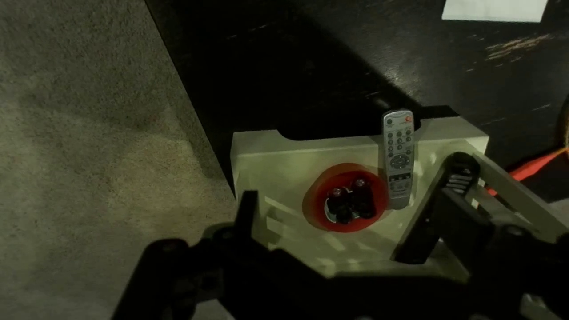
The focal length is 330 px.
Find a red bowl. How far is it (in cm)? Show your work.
Position in the image: (377, 191)
Endpoints: (326, 230), (367, 169)
Span in the image = √((367 - 326)² + (230 - 169)²) = 73 px
True span ≈ 12.1 cm
Depth = focal length · true span / span in the image = 330 · 12.1 / 73 = 54.7 cm
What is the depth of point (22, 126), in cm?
96.2
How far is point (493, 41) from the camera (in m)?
0.538
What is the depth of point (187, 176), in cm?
109.3
